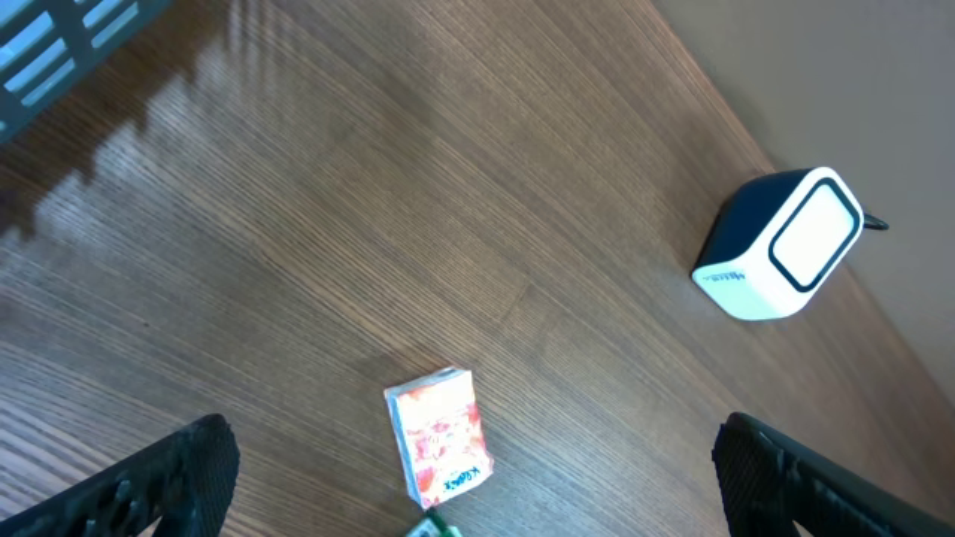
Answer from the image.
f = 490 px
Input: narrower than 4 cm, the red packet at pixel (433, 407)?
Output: No.
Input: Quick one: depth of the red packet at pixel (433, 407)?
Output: 29.3 cm.
